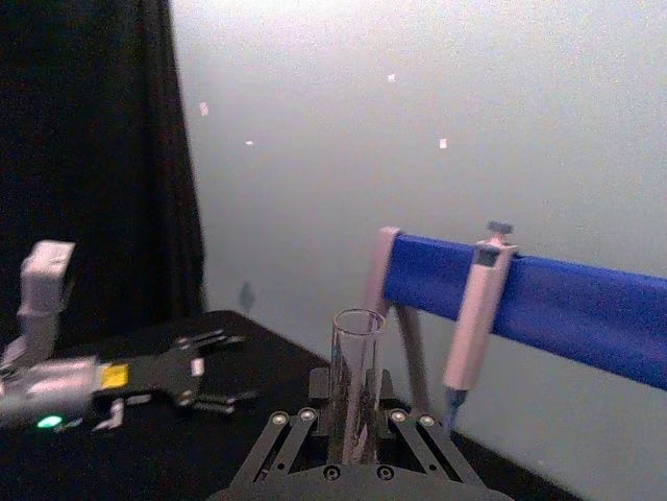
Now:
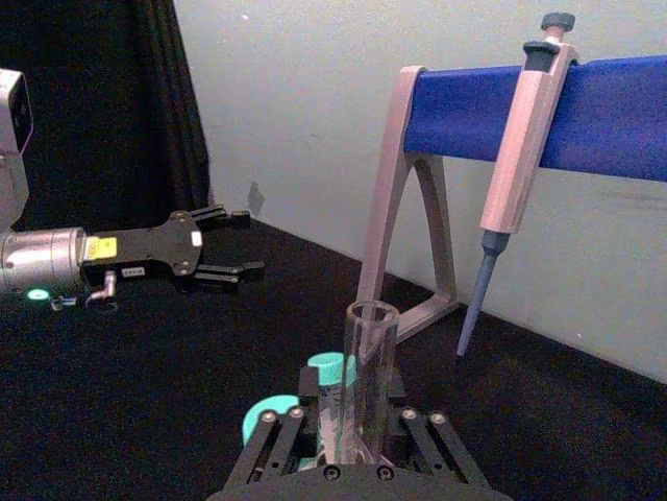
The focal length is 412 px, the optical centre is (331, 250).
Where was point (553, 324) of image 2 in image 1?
[518, 450]
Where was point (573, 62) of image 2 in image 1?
[515, 255]
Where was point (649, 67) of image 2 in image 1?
[568, 272]
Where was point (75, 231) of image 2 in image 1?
[91, 360]
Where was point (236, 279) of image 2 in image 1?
[231, 409]
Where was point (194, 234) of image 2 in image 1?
[195, 362]
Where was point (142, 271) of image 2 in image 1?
[147, 399]
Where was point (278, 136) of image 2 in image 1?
[272, 246]
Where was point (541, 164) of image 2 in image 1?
[493, 331]
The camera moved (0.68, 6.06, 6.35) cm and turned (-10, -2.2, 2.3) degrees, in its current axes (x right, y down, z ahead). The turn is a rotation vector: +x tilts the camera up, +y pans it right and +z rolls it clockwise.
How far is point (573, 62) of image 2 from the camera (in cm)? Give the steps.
Match in image 1: (515, 255)
Lens distortion: small
Without the rotation = (515, 255) rotated by (10, 2.2, -2.3) degrees = (536, 174)
Disparity in y = 174 - 62 = 112 px
Pixels from centre = 174 - 250 = -76 px
Depth = (focal length * move down - pixels from centre * move ahead) / disparity = (412 * 6.06 - (-76) * 6.35) / 112 = (2496.72 - (-482.6)) / 112 = 2979.32 / 112 = 26.6 cm
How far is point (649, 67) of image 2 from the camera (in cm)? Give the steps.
Match in image 1: (568, 272)
Lens distortion: small
Without the rotation = (568, 272) rotated by (10, 2.2, -2.3) degrees = (591, 189)
Disparity in y = 189 - 67 = 122 px
Pixels from centre = 189 - 250 = -61 px
Depth = (focal length * move down - pixels from centre * move ahead) / disparity = (412 * 6.06 - (-61) * 6.35) / 122 = (2496.72 - (-387.35)) / 122 = 2884.07 / 122 = 23.6 cm
